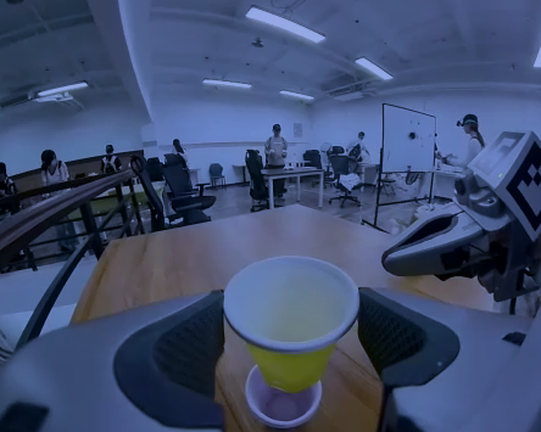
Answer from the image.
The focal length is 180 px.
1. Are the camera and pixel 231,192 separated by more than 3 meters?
Yes
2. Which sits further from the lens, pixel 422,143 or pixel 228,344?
pixel 422,143
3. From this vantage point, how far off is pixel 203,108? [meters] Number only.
4.78
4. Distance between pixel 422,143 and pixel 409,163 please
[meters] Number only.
0.42
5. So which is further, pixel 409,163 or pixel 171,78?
pixel 171,78
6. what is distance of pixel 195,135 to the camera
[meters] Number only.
4.92
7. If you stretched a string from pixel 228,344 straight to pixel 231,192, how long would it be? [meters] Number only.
5.07
